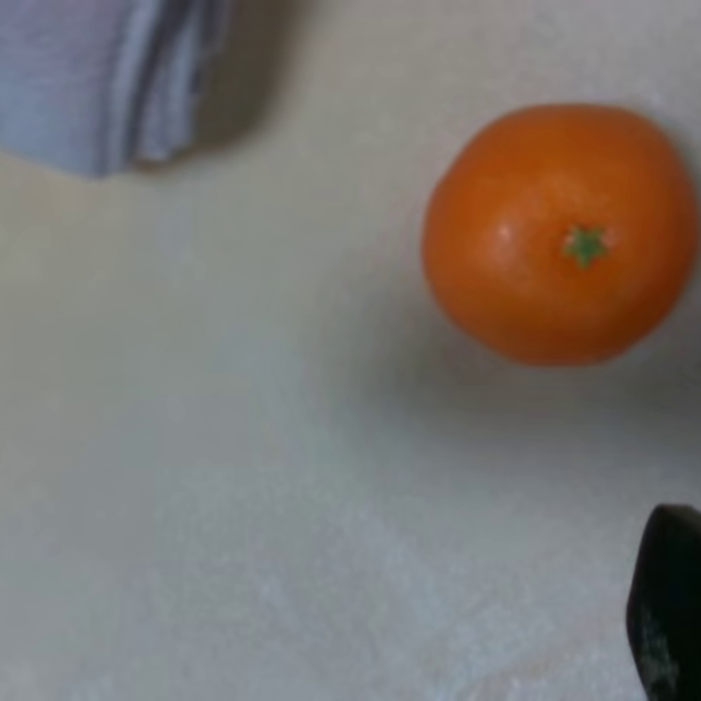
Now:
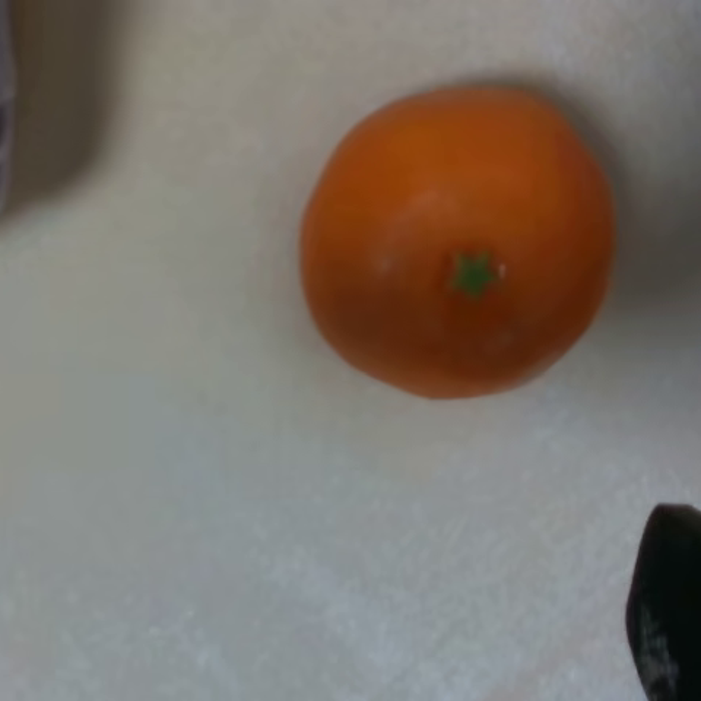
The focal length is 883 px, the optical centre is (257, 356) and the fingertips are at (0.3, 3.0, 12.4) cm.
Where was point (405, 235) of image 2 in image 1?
[534, 206]
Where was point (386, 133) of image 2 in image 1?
[523, 124]
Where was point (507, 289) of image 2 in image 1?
[612, 262]
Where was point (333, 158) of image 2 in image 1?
[472, 143]
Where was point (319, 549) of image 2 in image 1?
[386, 504]
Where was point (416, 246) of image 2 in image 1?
[542, 216]
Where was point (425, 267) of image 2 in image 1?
[547, 236]
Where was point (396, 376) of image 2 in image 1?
[502, 331]
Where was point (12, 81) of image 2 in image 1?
[224, 38]
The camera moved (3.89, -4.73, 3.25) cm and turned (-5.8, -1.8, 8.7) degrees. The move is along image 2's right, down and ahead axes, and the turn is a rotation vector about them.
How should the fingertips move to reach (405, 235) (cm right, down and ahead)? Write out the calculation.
Same point in image 1: (534, 206)
Lens distortion: small
With the camera's turn undone = (534, 206) rotated by (5.8, 1.8, -8.7) degrees = (538, 66)
Shift in y = 66 − 235 = -169 px
Pixels from centre = 66 − 356 = -290 px
Depth = (focal length × move down − pixels from centre × move ahead) / shift = (883 × (-4.73) − (-290) × 3.25) / (-169) = (-4176.59 − (-942.5)) / (-169) = -3234.09 / (-169) = 19.1 cm
Right of the camera = (x − centre x) × depth / focal length = (405 − 257) × 19.1 / 883 = 3.2 cm
Down from the camera = (y − centre y) × depth / focal length = (235 − 356) × 19.1 / 883 = -2.6 cm
Offset = (right, down, depth) − fingertips = (3.2, -2.6, 19.1) − (0.3, 3.0, 12.4) = (2.9, -5.6, 6.7) cm
Would the fingertips close on that exact spot? no
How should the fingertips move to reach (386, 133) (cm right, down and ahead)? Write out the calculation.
Same point in image 1: (523, 124)
Lens distortion: small
With the camera's turn undone = (523, 124) rotated by (5.8, 1.8, -8.7) degrees = (516, -19)
Shift in y = -19 − 133 = -152 px
Pixels from centre = -19 − 356 = -375 px
Depth = (focal length × move down − pixels from centre × move ahead) / shift = (883 × (-4.73) − (-375) × 3.25) / (-152) = (-4176.59 − (-1218.75)) / (-152) = -2957.84 / (-152) = 19.5 cm
Right of the camera = (x − centre x) × depth / focal length = (386 − 257) × 19.5 / 883 = 2.8 cm
Down from the camera = (y − centre y) × depth / focal length = (133 − 356) × 19.5 / 883 = -4.9 cm
Offset = (right, down, depth) − fingertips = (2.8, -4.9, 19.5) − (0.3, 3.0, 12.4) = (2.5, -7.9, 7.1) cm
Would the fingertips close on that exact spot? no
